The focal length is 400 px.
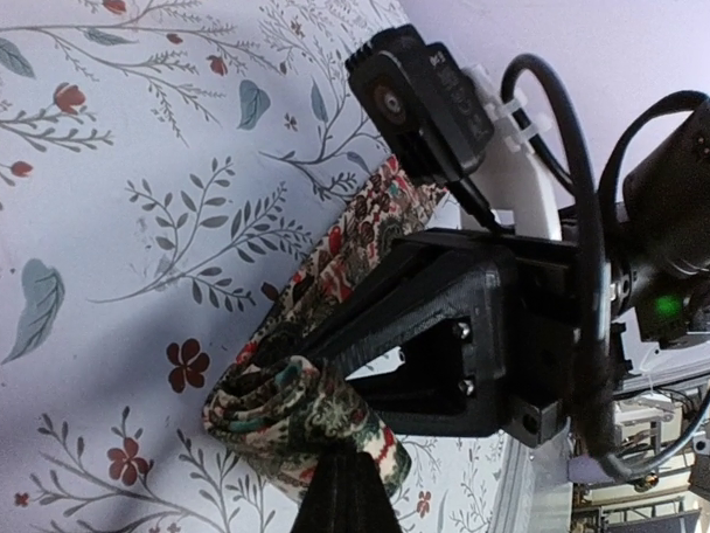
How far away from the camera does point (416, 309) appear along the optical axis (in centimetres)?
11.4

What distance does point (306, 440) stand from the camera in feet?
0.306

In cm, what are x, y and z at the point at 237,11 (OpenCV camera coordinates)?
(-6.2, -13.8, 17.8)

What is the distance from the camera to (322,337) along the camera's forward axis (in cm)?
12.4

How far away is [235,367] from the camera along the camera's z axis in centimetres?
12.6

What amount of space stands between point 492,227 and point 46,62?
17.0 cm

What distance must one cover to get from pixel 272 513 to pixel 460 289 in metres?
0.101

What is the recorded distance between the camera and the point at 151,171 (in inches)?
4.66

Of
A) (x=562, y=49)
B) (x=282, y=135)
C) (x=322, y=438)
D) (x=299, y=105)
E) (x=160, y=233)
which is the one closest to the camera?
(x=322, y=438)

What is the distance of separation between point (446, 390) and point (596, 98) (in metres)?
0.589

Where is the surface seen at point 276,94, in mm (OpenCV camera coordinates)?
(-40, -88, 188)

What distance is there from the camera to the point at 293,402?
0.302ft

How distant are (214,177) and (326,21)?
202 mm

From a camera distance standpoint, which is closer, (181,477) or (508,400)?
(181,477)

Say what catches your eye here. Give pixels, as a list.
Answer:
- tie [282,406]

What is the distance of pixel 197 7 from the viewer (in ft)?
0.503

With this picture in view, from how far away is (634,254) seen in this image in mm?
146

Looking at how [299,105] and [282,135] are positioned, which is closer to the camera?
[282,135]
